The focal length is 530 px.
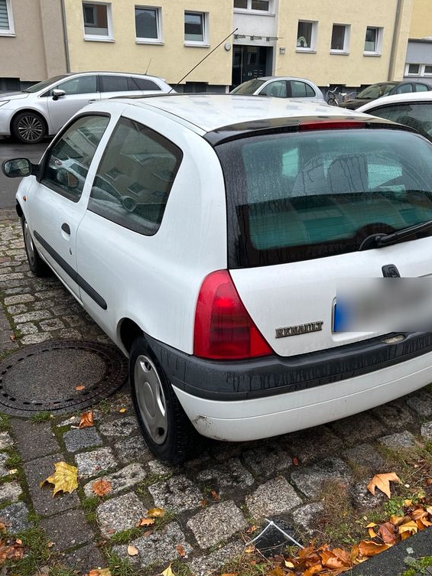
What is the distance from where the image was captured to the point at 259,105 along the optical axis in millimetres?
2943

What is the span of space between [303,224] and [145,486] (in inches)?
57.6

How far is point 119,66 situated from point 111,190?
61.9ft

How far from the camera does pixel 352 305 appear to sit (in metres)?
2.34

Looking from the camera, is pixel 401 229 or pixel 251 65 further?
pixel 251 65

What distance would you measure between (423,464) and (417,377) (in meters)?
0.49

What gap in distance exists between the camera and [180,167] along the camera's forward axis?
2.41 metres

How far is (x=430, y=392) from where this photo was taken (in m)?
3.43

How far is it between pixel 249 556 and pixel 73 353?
6.90 ft

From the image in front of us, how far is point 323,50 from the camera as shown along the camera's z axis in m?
24.2

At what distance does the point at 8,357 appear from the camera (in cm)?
378

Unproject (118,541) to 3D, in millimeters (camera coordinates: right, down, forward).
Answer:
(-415, 1076, 2285)

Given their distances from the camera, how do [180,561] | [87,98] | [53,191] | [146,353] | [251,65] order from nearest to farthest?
[180,561] < [146,353] < [53,191] < [87,98] < [251,65]

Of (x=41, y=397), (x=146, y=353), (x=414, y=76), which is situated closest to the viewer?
(x=146, y=353)

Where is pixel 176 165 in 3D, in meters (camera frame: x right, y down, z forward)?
(-0.18, -0.56, 2.45)

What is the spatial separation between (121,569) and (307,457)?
1114 mm

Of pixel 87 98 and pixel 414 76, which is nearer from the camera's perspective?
pixel 87 98

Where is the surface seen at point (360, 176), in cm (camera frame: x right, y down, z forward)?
(68, -52, 247)

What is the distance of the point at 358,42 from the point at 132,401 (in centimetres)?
2625

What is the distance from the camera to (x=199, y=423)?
2334 millimetres

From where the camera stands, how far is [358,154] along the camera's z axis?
2.53 metres

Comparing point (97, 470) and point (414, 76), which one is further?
point (414, 76)

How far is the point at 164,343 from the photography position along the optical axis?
238cm
